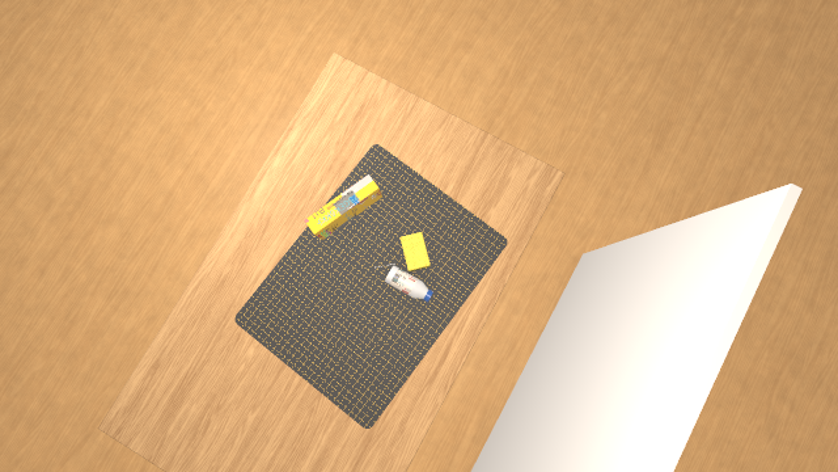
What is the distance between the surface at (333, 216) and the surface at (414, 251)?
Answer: 21.7 centimeters
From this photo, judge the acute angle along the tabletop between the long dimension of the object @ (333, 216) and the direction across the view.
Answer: 36°
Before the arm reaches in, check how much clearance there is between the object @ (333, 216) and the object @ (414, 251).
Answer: 12.0 centimeters
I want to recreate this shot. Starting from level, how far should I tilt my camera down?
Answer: 81°
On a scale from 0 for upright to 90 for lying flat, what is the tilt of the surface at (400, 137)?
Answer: 90°
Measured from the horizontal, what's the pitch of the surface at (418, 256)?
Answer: 0°
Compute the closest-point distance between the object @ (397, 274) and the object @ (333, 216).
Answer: 16.6 centimeters
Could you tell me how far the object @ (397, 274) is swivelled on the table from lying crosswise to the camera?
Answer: 30°
